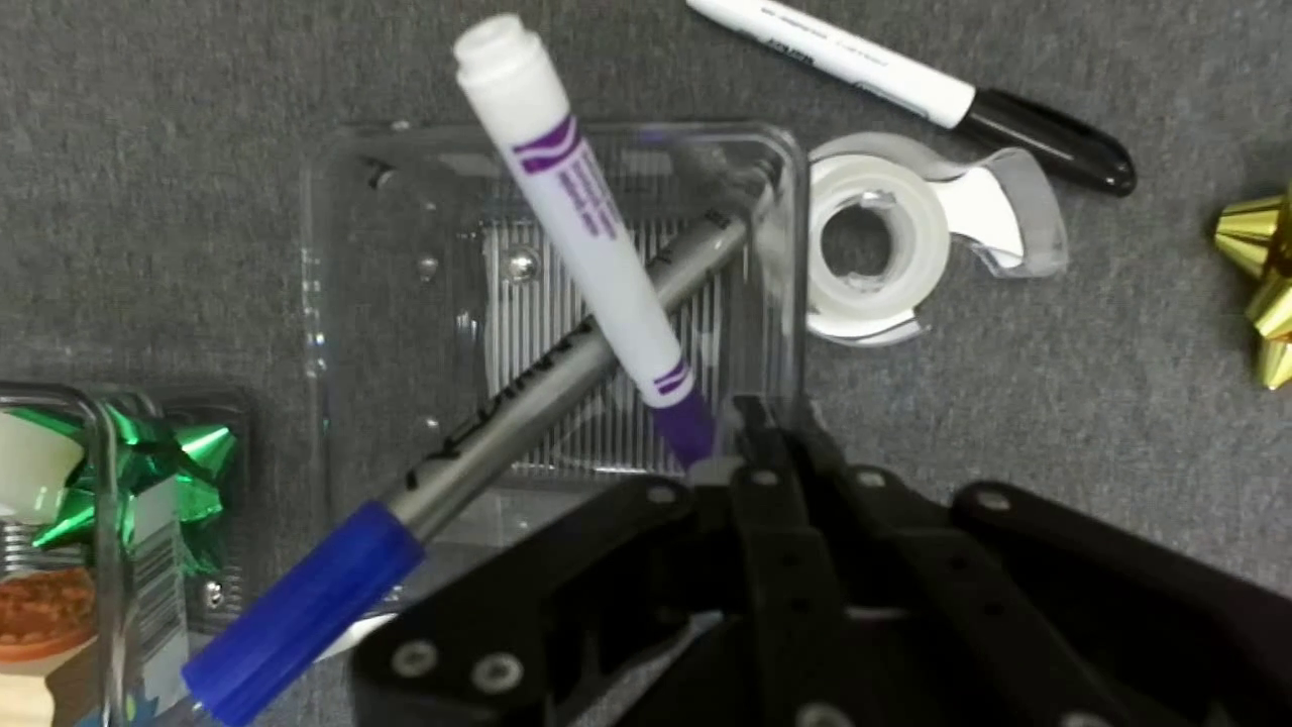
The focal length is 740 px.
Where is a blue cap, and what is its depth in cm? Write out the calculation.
Pixel: (369, 553)
Edges: (274, 586), (329, 644)
Apparent size = sqrt((329 - 274)**2 + (644 - 586)**2) = 80 px
Actual size ~ 1.6 cm
Distance from the camera = focal length * actual size / apparent size = 740 * 1.6 / 80 = 14.8 cm
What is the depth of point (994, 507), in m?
0.117
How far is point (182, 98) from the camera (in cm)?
22.3
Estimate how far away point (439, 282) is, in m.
0.229
